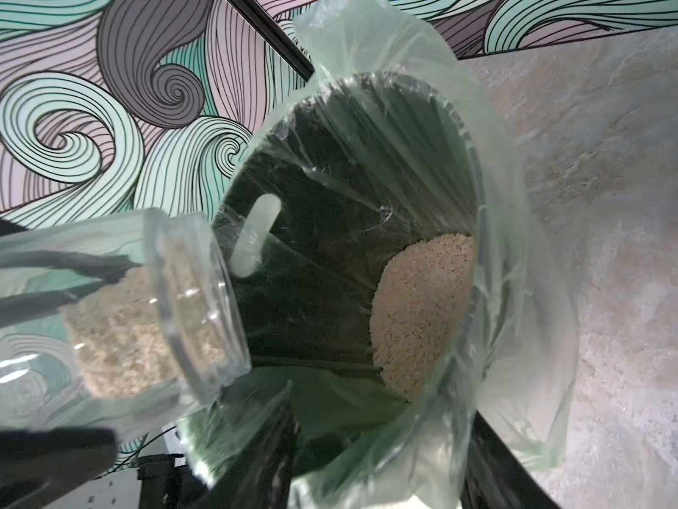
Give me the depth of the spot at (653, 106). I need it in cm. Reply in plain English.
In this image, the depth of the spot at (653, 106) is roughly 25.1 cm.
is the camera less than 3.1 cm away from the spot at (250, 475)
nope
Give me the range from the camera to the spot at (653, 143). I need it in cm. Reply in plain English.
The range from the camera to the spot at (653, 143) is 24.3 cm.
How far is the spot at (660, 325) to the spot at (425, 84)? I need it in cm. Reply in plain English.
The distance of the spot at (660, 325) from the spot at (425, 84) is about 26.8 cm.
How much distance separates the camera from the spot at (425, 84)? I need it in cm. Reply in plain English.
From the lens, the spot at (425, 84) is about 13.4 cm away.
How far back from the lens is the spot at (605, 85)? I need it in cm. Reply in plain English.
The distance from the camera to the spot at (605, 85) is 28.4 cm.
